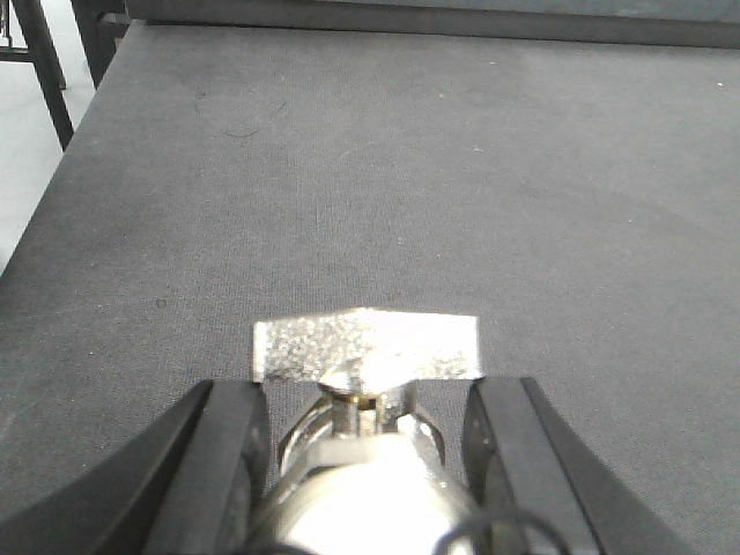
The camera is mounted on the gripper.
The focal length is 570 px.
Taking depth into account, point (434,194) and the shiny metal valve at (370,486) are 19.5 inches apart.
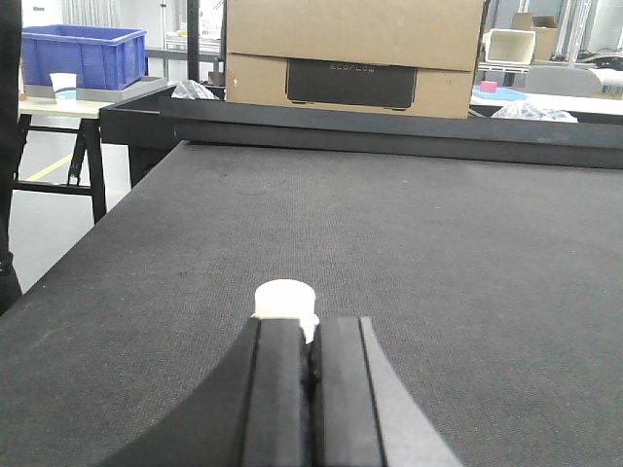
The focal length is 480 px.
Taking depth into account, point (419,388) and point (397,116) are 25.1 inches apart.
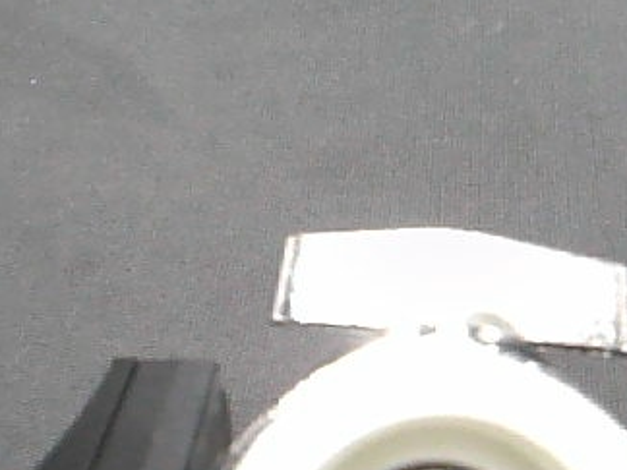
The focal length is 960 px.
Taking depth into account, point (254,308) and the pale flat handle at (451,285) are 10.8 inches apart.
